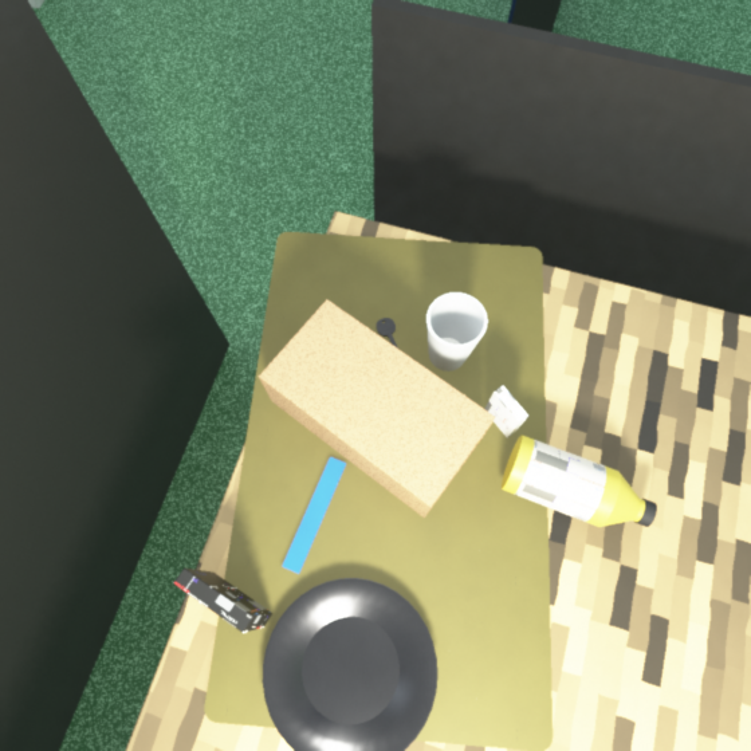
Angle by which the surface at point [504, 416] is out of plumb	1 deg
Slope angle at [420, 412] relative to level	0 deg
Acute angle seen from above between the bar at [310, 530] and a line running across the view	68 deg
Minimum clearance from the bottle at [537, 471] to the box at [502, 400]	1.0 cm
